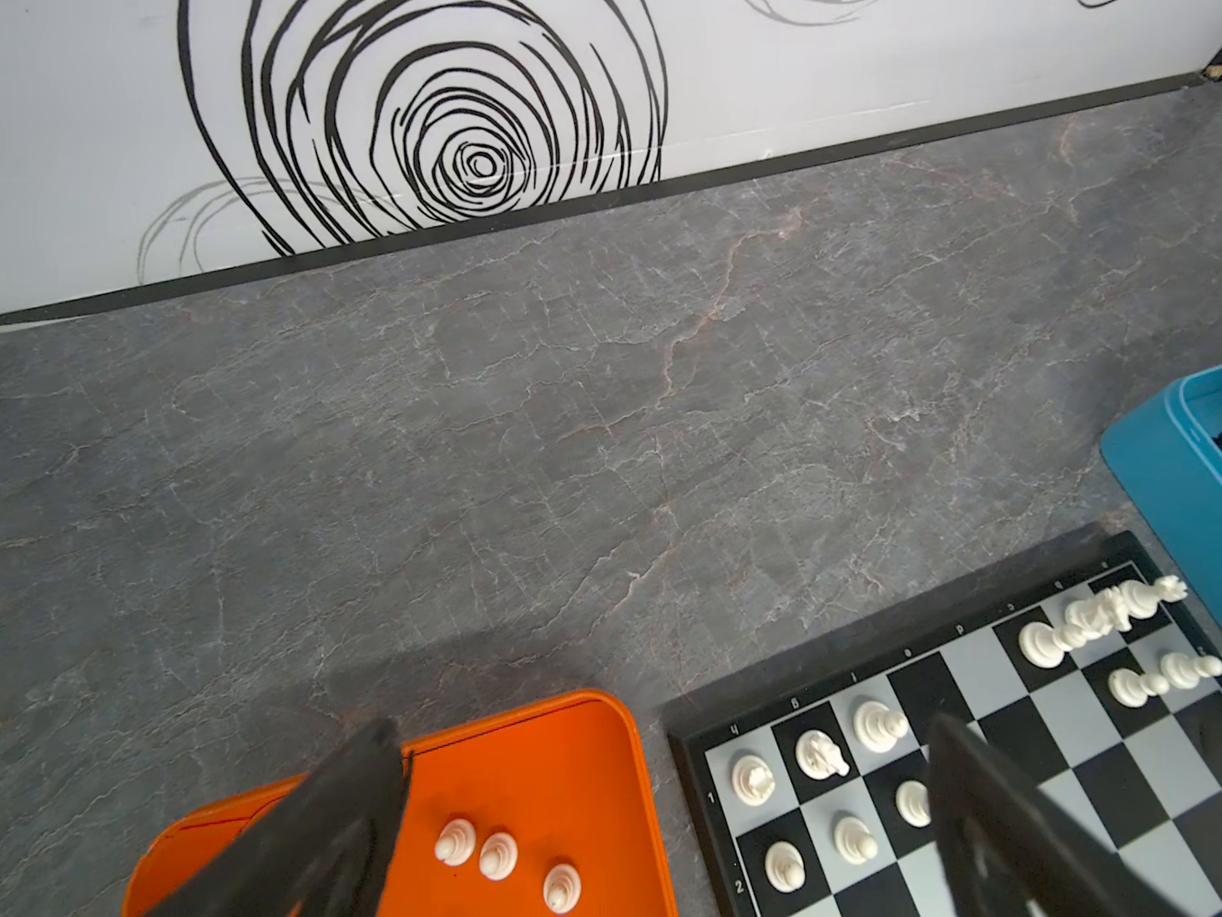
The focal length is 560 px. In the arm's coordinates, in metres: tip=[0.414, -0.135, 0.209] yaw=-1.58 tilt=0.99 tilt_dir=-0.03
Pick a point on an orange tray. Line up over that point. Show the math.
Orange tray: at (542, 772)
Spot straight below the gripper: (651, 764)
Error right in the picture ~ -0.050 m
Error up in the picture ~ -0.002 m
Picture right, in the arm's axes = (cos(yaw), sin(yaw)) = (cos(-1.58), sin(-1.58)) = (-0.009, -1.000)
Picture up, in the arm's axes = (-sin(yaw), cos(yaw)) = (1.000, -0.009)
Move = error right * picture right + error up * picture up = -0.050 * (-0.009, -1.000) + (-0.002) * (1.000, -0.009) = (-0.002, 0.050) m
Goal = tip + move = (0.414, -0.135) + (-0.002, 0.050) = (0.412, -0.085) m
Length of the move = sqrt((-0.002)**2 + 0.050**2) = 0.050 m
Lined up already (within 0.02 m)? 0.050 >= 0.02, so no
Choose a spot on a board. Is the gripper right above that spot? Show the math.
Board: at (1176, 776)
Spot straight below the gripper: (651, 764)
Error right in the picture ~ 0.245 m
Error up in the picture ~ -0.006 m
Picture right, in the arm's axes = (cos(yaw), sin(yaw)) = (cos(-1.58), sin(-1.58)) = (-0.009, -1.000)
Picture up, in the arm's axes = (-sin(yaw), cos(yaw)) = (1.000, -0.009)
Move = error right * picture right + error up * picture up = 0.245 * (-0.009, -1.000) + (-0.006) * (1.000, -0.009) = (-0.008, -0.245) m
Goal = tip + move = (0.414, -0.135) + (-0.008, -0.245) = (0.406, -0.380) m
Length of the move = sqrt((-0.008)**2 + (-0.245)**2) = 0.245 m
Lined up (within 0.02 m)? 0.245 >= 0.02, so no
